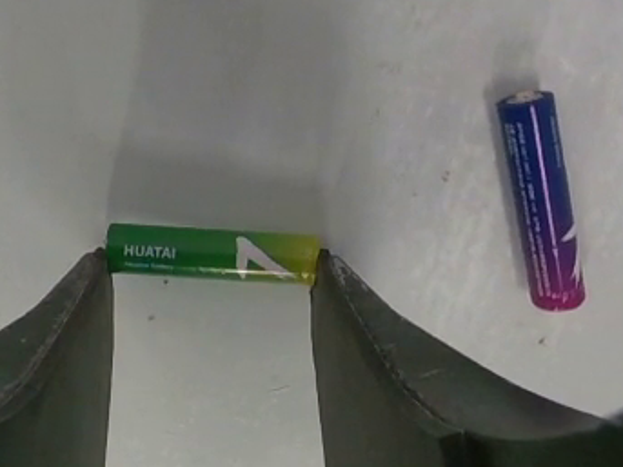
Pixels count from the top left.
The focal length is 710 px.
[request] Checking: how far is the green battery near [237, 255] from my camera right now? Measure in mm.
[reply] Approximately 148 mm.
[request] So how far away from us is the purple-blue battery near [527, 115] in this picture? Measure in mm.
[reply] Approximately 132 mm.
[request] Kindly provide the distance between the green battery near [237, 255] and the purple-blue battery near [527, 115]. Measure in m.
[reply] Approximately 0.063 m.
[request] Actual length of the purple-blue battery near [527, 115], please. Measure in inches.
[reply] Approximately 1.7 in.
